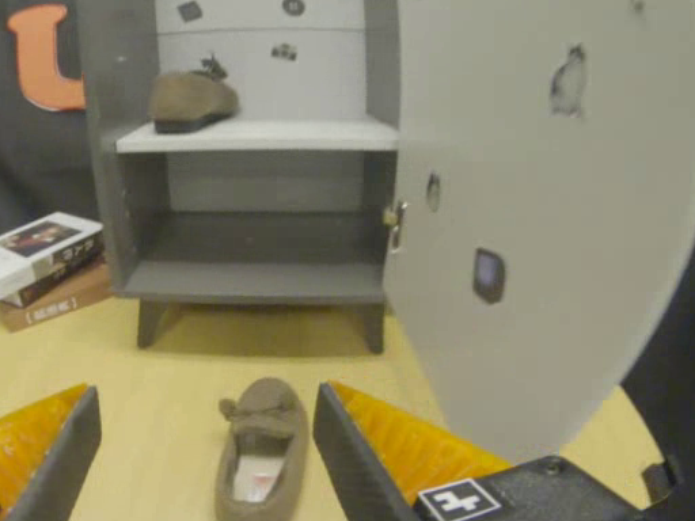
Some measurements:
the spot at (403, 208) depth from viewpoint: 18.2 in.
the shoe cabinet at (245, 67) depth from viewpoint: 23.8 in.
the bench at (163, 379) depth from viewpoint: 19.8 in.
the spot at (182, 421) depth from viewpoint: 17.4 in.
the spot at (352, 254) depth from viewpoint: 24.9 in.
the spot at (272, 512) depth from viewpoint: 11.9 in.
